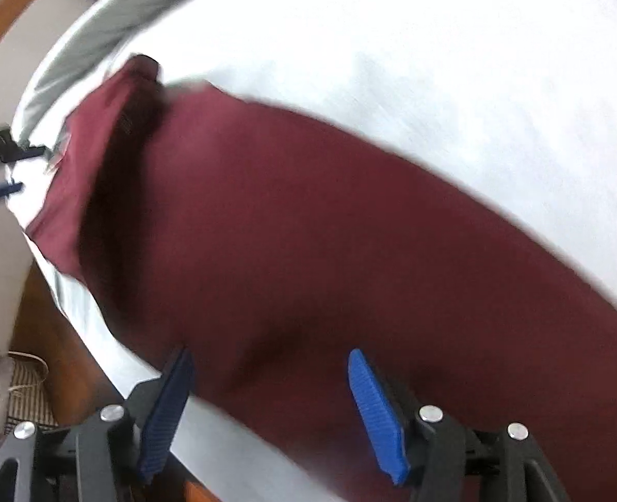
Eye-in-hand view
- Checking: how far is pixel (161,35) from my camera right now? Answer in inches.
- 17.2 in
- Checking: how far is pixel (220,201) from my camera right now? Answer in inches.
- 8.1 in
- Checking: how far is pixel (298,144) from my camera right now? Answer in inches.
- 8.1 in
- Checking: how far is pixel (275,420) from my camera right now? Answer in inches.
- 6.3 in
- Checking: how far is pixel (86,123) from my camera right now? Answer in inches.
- 9.8 in
